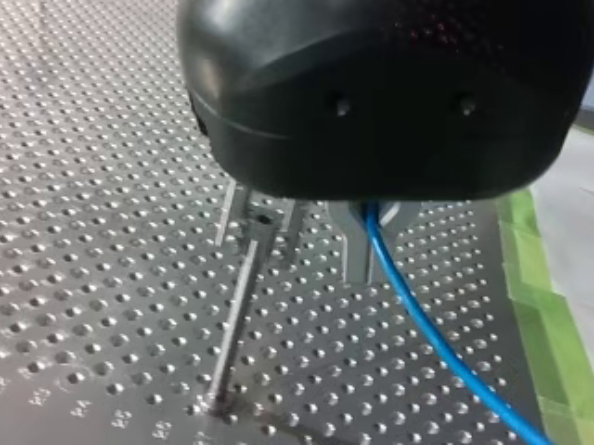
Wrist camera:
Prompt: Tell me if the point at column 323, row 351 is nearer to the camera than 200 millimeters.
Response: no

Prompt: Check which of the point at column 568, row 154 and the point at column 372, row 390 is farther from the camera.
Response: The point at column 568, row 154 is the farther one.

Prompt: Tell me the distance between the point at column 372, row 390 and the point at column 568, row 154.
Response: I get 529 millimeters.

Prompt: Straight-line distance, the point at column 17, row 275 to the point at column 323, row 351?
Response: I'd say 183 millimeters.

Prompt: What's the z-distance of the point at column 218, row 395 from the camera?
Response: I'd say 291 millimeters.

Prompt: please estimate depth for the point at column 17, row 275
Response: Roughly 333 millimeters.

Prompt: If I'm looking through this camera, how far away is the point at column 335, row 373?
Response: That's 335 millimeters.

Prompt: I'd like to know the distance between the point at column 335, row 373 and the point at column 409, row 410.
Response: Looks like 48 millimeters.

